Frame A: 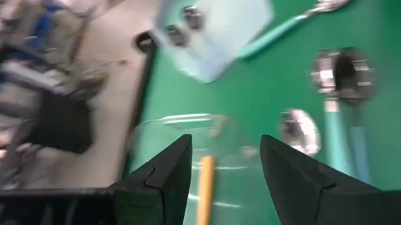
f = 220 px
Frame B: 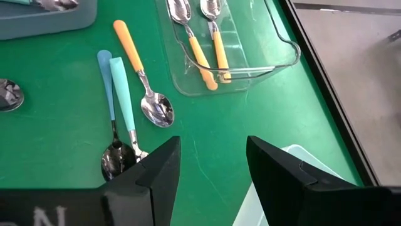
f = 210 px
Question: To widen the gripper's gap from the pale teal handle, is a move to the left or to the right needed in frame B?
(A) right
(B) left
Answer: A

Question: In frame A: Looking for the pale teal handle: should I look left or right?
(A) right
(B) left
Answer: A

